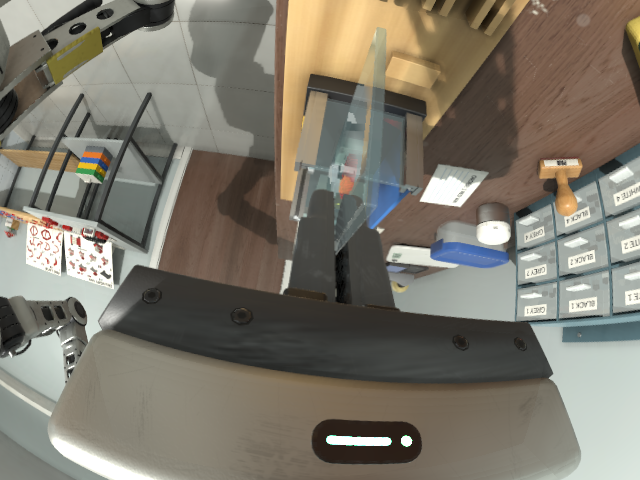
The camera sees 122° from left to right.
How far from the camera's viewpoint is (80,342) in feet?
1.74

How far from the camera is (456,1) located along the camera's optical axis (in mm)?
150

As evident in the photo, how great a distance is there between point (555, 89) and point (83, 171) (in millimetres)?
1851

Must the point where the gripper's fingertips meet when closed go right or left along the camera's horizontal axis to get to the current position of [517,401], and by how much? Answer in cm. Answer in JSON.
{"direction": "right", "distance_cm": 3.6}

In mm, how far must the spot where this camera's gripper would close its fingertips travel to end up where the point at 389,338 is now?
98

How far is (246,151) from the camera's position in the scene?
6.162 ft

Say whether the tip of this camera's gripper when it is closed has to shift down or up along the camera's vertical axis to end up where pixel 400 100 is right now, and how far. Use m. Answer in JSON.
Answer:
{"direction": "up", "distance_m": 0.116}

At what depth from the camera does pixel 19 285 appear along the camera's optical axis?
4.770 feet

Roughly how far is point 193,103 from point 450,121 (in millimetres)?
1524

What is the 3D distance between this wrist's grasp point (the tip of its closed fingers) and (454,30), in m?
0.18

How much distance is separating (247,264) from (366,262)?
1715mm

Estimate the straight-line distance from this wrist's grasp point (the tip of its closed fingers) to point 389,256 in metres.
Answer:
0.71

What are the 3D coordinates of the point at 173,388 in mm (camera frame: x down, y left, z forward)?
(25, 25, 42)

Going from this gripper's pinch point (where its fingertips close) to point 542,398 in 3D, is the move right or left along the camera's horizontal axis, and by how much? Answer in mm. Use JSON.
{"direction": "right", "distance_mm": 45}

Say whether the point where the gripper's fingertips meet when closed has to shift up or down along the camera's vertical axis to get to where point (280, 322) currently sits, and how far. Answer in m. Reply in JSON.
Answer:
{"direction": "down", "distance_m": 0.033}

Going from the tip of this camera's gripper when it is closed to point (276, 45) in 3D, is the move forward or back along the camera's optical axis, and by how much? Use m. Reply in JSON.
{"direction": "forward", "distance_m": 0.079}

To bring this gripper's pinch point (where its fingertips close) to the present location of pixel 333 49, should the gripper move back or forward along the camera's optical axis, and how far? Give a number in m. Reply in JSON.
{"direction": "forward", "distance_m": 0.069}

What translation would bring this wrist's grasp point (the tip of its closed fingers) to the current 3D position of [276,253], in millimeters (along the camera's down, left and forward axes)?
(97, 269, 1640)

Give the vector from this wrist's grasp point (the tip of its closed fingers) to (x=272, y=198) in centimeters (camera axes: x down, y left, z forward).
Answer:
(-24.7, 30.8, 172.4)

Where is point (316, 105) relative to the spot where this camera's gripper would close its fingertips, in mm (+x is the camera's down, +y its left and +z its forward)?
(-103, 11, 95)
